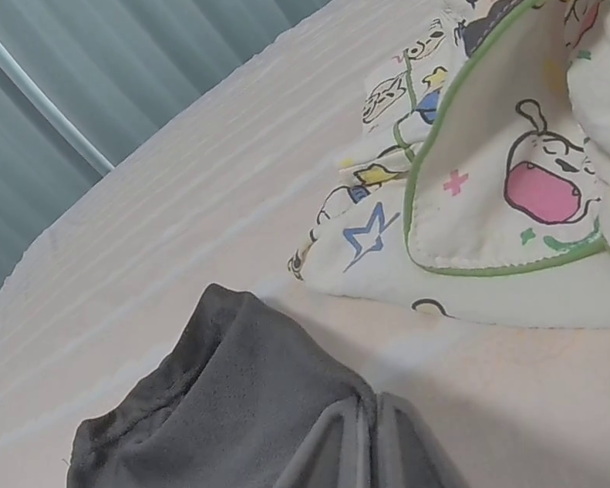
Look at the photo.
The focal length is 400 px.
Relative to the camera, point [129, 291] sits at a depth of 13 inches.
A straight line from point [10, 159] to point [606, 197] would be 73 inches long.
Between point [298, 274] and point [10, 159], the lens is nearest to point [298, 274].
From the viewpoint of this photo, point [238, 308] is 7 inches away.
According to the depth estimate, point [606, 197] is 3 inches from the camera.
